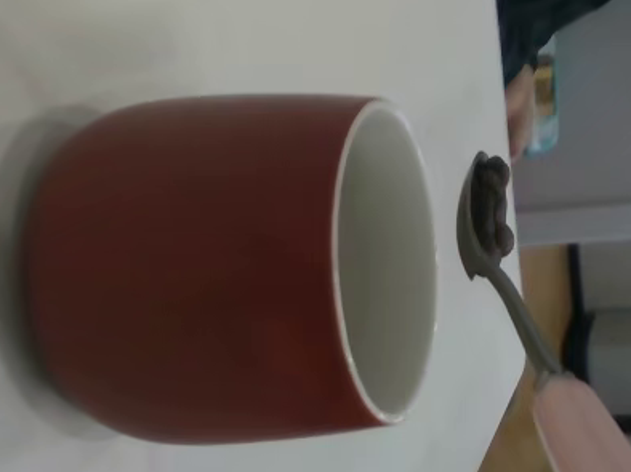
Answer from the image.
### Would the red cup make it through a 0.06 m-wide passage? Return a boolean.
false

